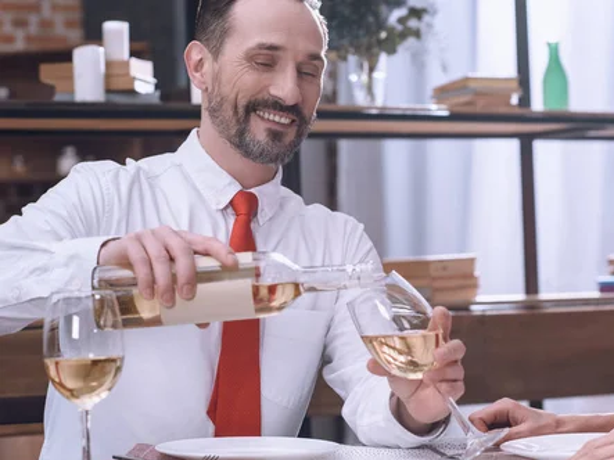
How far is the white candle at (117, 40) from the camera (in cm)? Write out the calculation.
Opposite edges: (115, 20), (115, 60)
Physical span ≈ 8.2 cm
Span in the image = 60 - 20 = 40 px
Focal length ≈ 1960 px
Distance = focal length · physical span / span in the image = 1960 · 8.2 / 40 = 401.8 cm
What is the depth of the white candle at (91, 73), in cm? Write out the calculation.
Opposite edges: (89, 44), (88, 101)
Physical span ≈ 11.3 cm
Span in the image = √((89 - 88)² + (101 - 44)²) = 57 px
Distance = focal length · physical span / span in the image = 1960 · 11.3 / 57 = 388.6 cm
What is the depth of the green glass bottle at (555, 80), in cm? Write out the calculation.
Opposite edges: (555, 41), (555, 110)
Physical span ≈ 16.6 cm
Span in the image = 110 - 41 = 69 px
Distance = focal length · physical span / span in the image = 1960 · 16.6 / 69 = 471.5 cm
